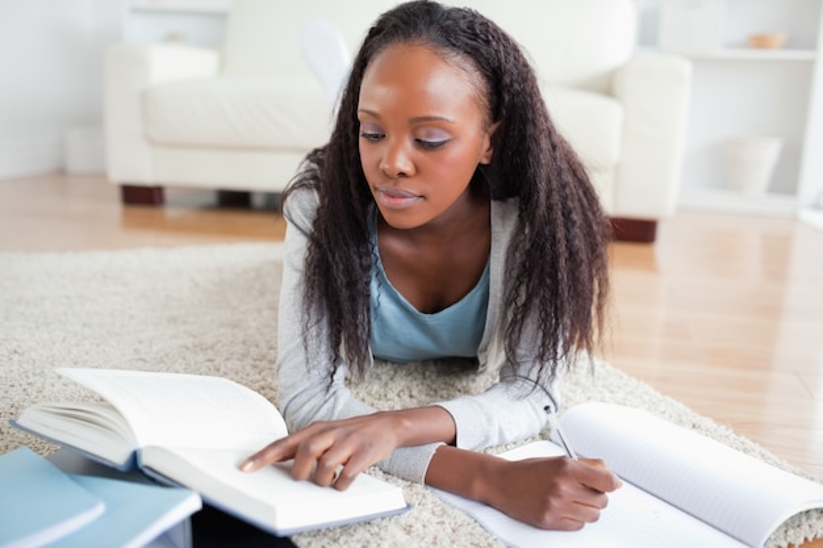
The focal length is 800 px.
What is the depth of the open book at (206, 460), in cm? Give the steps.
Edges: (59, 368), (407, 510)
Real span: about 35.0 cm
Span in pixels = sqrt((407 - 59)^2 + (510 - 368)^2) = 376 px
Depth = focal length * real span / span in pixels = 800 * 35.0 / 376 = 74.5 cm
